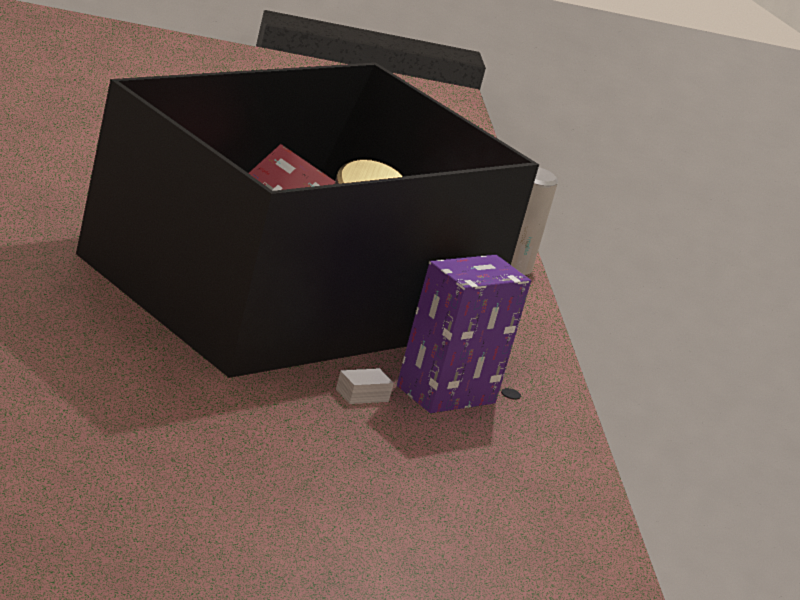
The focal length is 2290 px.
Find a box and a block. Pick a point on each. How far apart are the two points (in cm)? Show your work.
Box: pixel (463, 333), depth ≈ 246.8 cm
Block: pixel (364, 386), depth ≈ 247.3 cm
Difference across the image ≈ 12.1 cm
Depth difference = 247.3 - 246.8 = 0.5 cm
Total distance = sqrt(difference across the image^2 + depth difference^2) = sqrt(12.1^2 + 0.5^2) = 12.1 cm
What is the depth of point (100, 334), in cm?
248.2
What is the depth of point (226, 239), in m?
2.44
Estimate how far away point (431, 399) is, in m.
2.49
